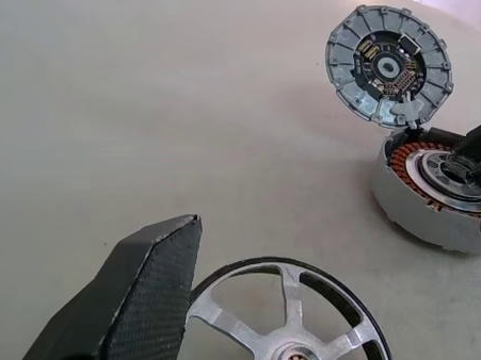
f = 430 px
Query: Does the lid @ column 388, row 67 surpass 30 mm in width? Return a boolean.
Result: true
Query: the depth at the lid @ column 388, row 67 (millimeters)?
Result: 258 mm
